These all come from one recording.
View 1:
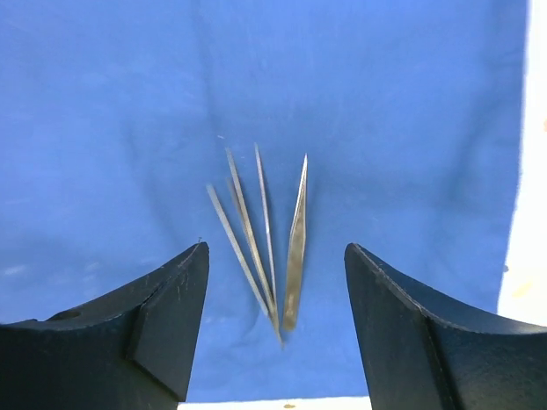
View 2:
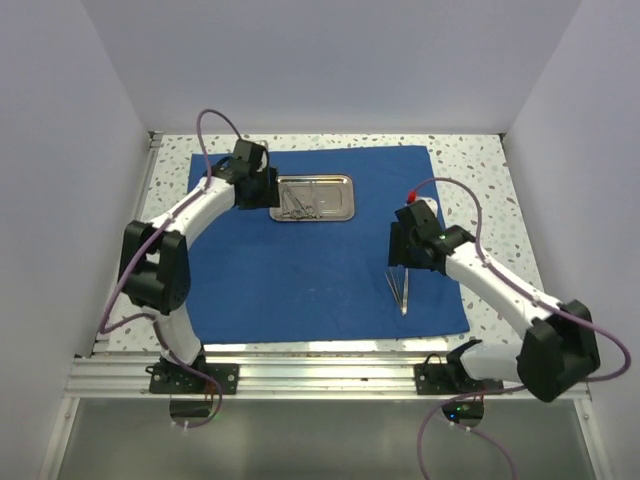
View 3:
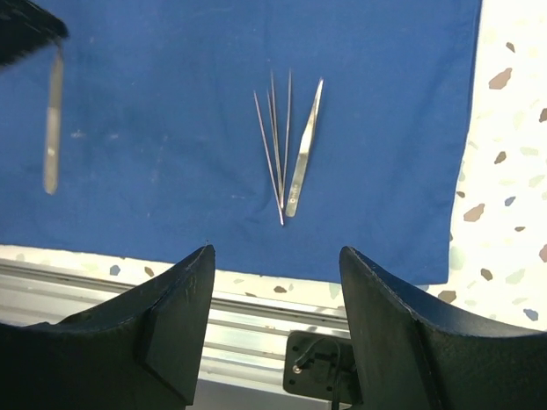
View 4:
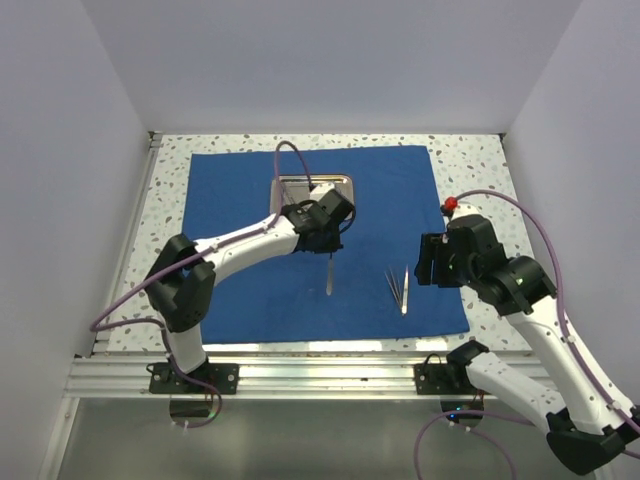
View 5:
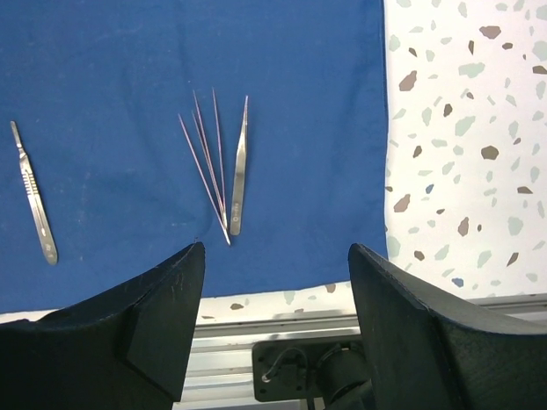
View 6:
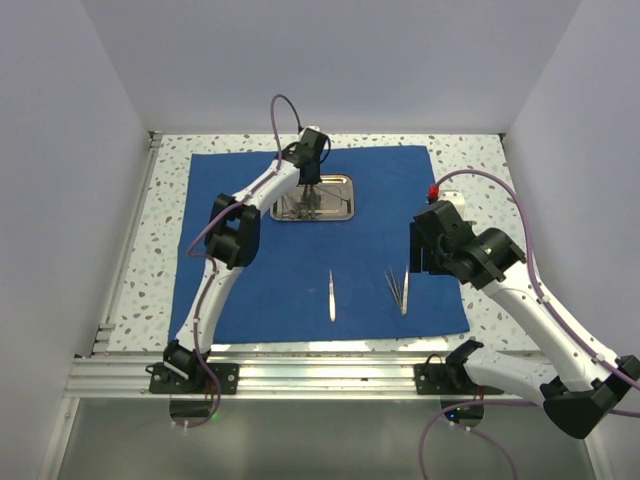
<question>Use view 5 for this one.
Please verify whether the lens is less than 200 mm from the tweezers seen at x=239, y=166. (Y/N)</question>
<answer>N</answer>
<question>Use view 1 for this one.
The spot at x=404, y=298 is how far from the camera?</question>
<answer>86 mm</answer>
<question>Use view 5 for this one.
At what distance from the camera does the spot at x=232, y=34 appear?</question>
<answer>306 mm</answer>
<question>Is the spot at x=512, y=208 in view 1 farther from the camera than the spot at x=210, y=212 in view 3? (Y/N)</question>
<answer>N</answer>
